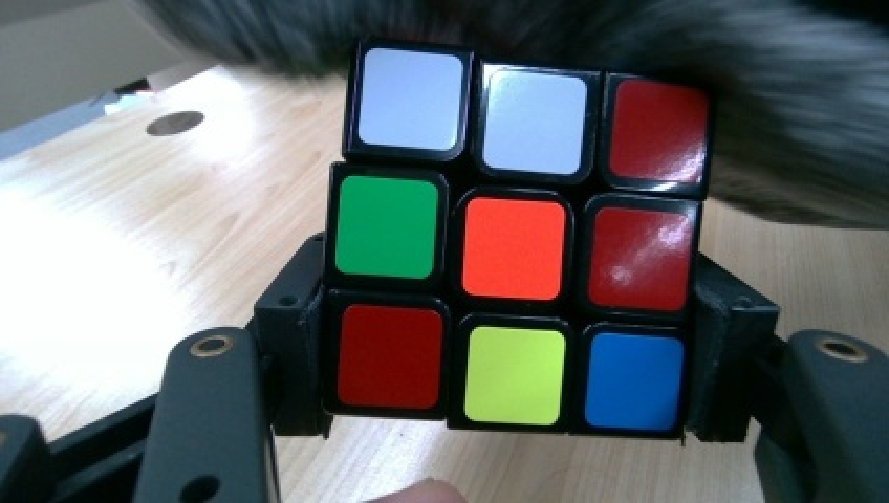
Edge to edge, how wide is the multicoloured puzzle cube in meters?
around 0.063 metres
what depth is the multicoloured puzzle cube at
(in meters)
around 0.077 metres
